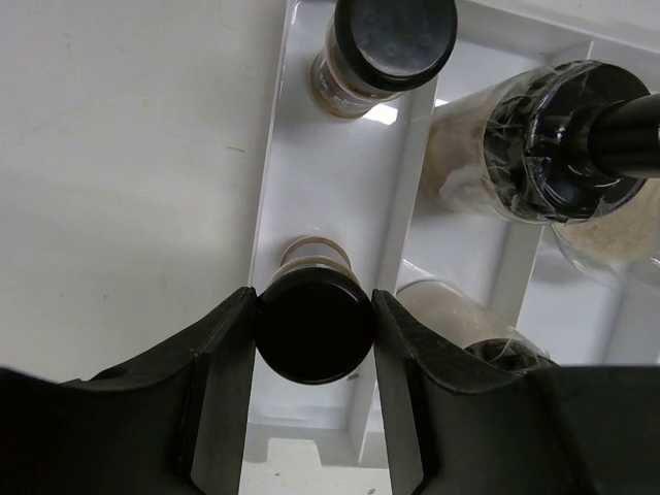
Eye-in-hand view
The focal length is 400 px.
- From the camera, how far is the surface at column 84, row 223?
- 22.2 centimetres
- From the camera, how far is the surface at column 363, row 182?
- 23.9 centimetres
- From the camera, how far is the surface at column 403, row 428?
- 8.7 centimetres
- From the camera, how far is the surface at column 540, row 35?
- 22.0 centimetres
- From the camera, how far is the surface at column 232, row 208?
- 23.3 centimetres
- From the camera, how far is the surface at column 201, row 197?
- 22.9 centimetres
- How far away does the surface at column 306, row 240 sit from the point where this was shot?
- 23.9 centimetres
